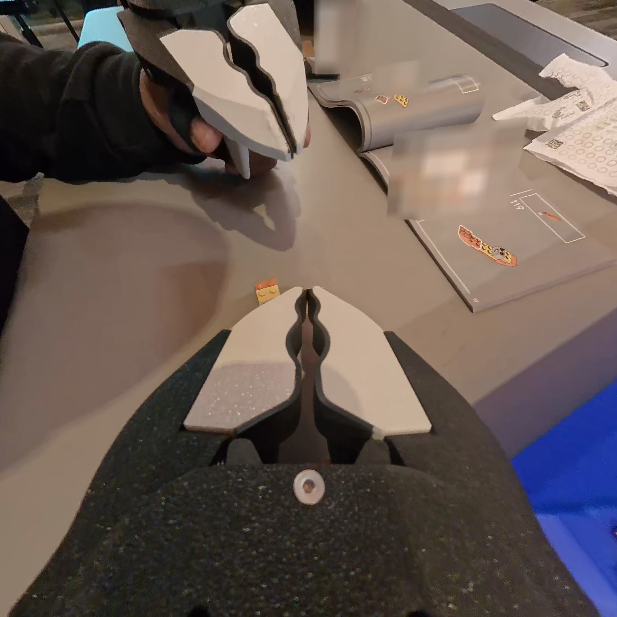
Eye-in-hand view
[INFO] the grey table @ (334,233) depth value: 21.8cm
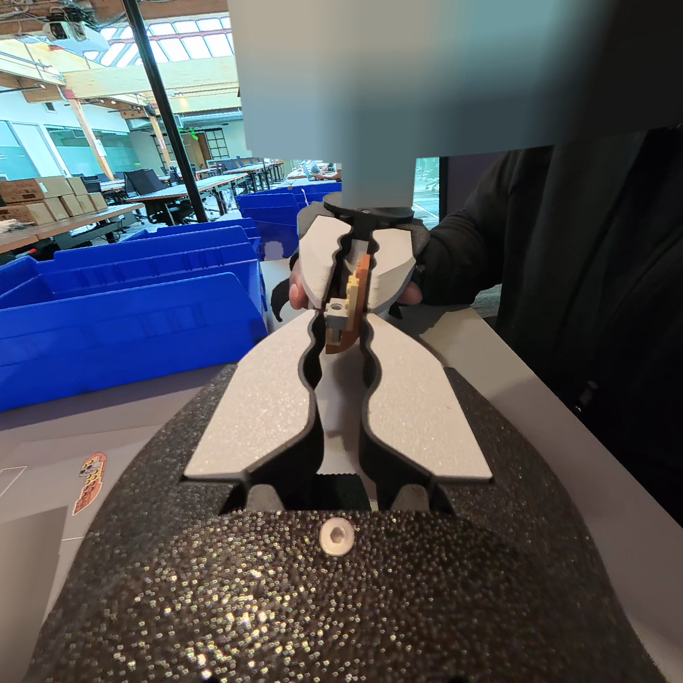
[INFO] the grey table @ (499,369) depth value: 26.8cm
